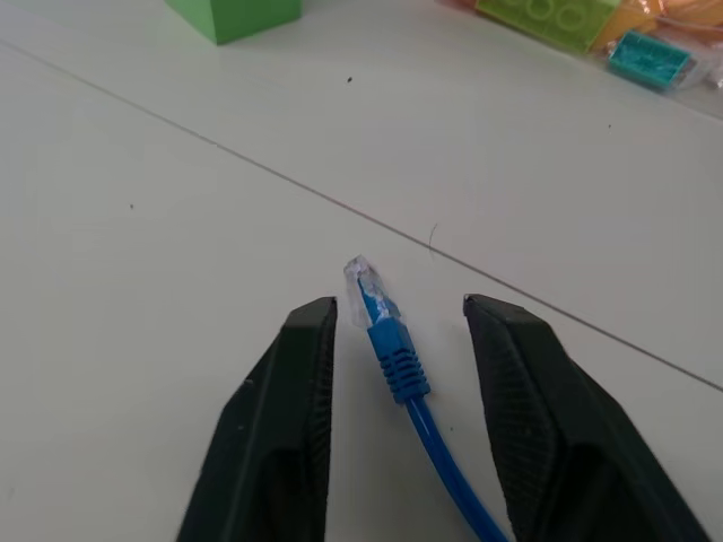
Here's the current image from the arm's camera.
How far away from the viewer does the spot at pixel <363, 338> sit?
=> The spot at pixel <363, 338> sits about 128 millimetres away.
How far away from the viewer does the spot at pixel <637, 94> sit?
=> The spot at pixel <637, 94> sits about 252 millimetres away.
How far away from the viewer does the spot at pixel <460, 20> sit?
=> The spot at pixel <460, 20> sits about 274 millimetres away.
